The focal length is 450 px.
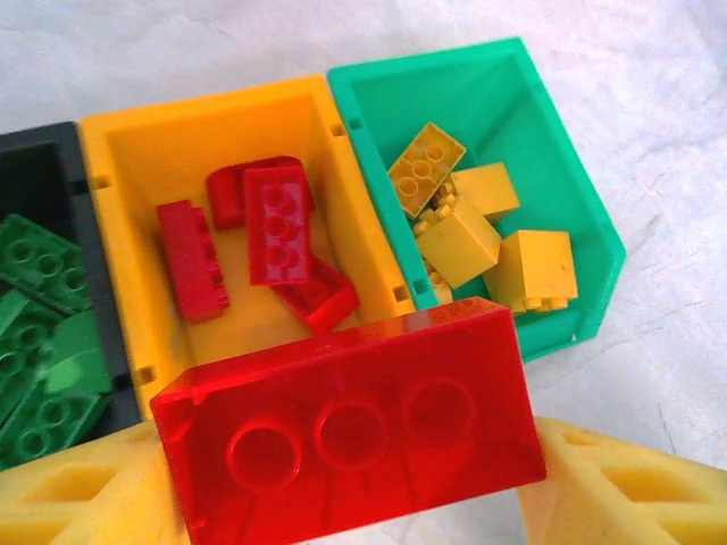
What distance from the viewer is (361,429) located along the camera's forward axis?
79 mm

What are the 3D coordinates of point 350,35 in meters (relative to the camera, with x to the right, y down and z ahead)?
(-0.005, -0.180, 0.334)

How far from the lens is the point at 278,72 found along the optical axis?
1.039 feet

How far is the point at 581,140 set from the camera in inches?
13.53

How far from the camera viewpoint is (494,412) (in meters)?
0.080

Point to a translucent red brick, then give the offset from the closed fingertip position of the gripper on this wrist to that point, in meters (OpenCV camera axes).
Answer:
[352, 437], offset (-0.002, -0.006, -0.013)

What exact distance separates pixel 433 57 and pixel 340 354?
0.219 metres

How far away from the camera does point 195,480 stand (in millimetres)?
77

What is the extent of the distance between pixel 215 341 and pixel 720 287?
0.362 metres

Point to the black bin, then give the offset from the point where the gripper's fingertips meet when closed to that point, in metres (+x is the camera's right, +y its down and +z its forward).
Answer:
(46, 170), offset (-0.153, -0.086, 0.123)

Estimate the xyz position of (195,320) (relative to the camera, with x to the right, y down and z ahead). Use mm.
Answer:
(-91, 26, 250)

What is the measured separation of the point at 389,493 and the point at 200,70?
312 mm

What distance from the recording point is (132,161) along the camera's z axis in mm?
228

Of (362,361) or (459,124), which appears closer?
(362,361)

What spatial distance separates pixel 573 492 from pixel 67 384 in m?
0.229

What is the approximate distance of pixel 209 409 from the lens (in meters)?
0.077

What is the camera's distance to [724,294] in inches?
12.94

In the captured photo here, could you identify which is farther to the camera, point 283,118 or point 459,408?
point 283,118

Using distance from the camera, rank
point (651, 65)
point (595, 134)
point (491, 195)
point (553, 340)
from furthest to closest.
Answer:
1. point (651, 65)
2. point (595, 134)
3. point (491, 195)
4. point (553, 340)
